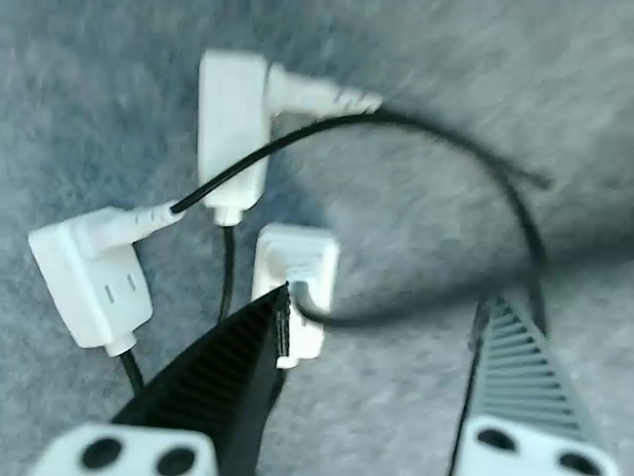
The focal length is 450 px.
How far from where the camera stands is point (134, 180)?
0.19 metres

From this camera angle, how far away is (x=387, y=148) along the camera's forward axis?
0.17 meters

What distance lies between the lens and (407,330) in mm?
198

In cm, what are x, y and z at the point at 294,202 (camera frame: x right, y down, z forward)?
(-0.5, -1.2, 18.8)

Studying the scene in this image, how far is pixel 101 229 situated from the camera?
179 mm

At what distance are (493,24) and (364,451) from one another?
0.626 ft

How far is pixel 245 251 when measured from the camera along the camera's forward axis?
0.648ft

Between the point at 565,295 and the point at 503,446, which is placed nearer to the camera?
the point at 503,446

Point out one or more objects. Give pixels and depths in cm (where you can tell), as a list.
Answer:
- two-slot socket (94, 283): 17.9 cm
- small white plug (298, 273)
- joined socket (233, 130): 16.5 cm

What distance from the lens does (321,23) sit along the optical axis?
0.17m

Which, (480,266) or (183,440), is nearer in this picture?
(183,440)

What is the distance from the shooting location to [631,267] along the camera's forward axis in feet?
0.58

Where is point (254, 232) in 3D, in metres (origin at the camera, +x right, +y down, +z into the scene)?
(-0.023, 0.000, 0.194)

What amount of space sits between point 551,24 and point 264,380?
151 millimetres

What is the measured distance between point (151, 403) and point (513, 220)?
5.89 inches

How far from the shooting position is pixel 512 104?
165mm
